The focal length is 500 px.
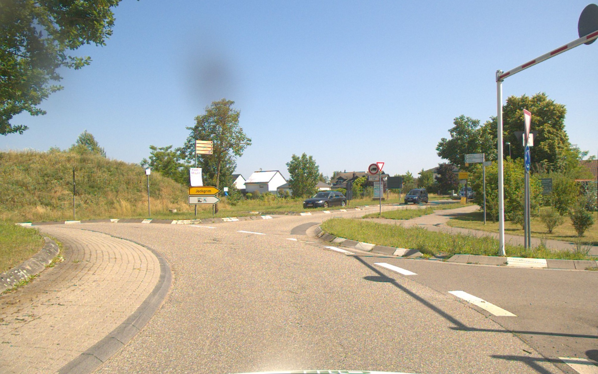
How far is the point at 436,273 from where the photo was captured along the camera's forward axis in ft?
30.2

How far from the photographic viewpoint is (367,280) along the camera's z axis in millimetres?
8425

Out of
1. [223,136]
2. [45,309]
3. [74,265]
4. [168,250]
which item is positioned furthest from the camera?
[223,136]

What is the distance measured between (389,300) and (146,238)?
9724 millimetres

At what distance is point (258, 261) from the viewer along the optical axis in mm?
10515

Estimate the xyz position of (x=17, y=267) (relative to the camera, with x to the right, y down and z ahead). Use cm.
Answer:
(-444, 123, 780)

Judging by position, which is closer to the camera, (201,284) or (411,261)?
(201,284)

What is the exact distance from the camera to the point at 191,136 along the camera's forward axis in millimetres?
25914

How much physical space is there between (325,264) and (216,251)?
3.17 meters

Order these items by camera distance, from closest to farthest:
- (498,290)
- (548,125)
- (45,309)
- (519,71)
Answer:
(45,309) → (498,290) → (519,71) → (548,125)

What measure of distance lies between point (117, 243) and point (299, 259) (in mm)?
4783

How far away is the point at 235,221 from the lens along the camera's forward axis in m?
23.2

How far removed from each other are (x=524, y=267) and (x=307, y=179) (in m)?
51.7

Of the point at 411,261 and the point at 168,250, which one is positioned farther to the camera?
the point at 168,250

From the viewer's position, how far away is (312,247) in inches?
515

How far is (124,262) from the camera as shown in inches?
370

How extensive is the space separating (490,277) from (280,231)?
1037 cm

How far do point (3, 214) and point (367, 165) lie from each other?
22542 millimetres

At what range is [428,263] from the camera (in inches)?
414

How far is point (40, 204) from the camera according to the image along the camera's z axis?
107 ft

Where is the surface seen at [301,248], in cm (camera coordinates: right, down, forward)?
(-5, 157, 1288)

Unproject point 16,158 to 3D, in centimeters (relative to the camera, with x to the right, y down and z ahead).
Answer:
(-2139, -184, 3738)

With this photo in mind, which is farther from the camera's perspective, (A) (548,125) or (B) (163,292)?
(A) (548,125)
